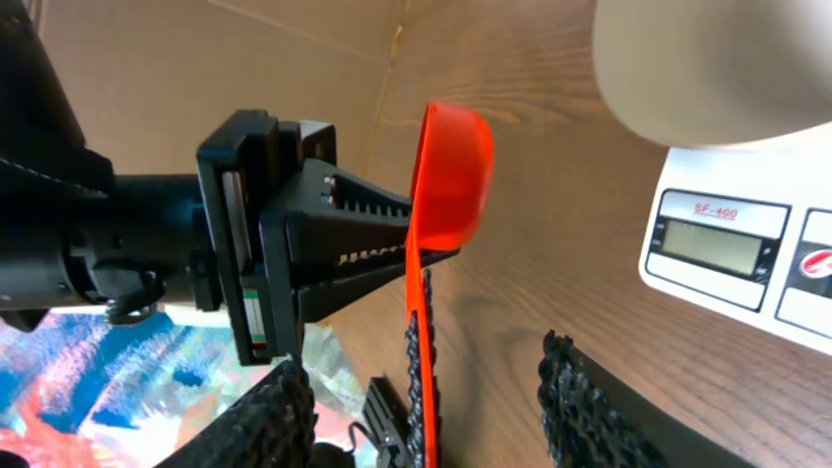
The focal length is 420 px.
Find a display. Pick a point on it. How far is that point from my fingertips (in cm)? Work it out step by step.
Where the fingertips would meet: pixel (411, 386), depth: about 9.5 cm
Display: pixel (726, 248), depth: about 22.5 cm
Forward = object depth - fingertip depth = 22.5 - 9.5 = 13.0 cm
Right of the fingertips: about 16.9 cm
Down from the fingertips: about -2.6 cm
Distance = sqrt(forward^2 + right^2 + down^2) = sqrt(13.0^2 + 16.9^2 + (-2.6)^2) = 21.5 cm
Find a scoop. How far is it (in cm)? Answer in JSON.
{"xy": [455, 160], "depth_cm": 16.0}
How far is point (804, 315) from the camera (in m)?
0.193
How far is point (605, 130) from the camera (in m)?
0.338
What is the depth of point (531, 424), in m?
0.351
